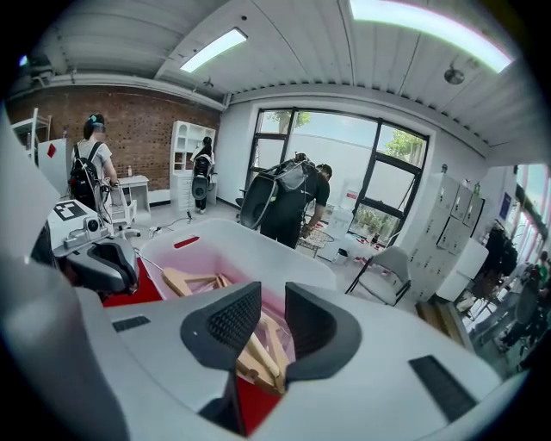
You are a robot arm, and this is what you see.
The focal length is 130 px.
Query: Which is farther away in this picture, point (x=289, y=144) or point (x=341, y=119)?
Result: point (x=289, y=144)
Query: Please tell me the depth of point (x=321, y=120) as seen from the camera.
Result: roughly 7.3 ft
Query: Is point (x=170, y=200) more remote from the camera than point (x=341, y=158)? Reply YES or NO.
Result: YES
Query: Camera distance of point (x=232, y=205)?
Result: roughly 11.9 ft
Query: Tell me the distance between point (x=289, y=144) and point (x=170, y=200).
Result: roughly 10.9 ft
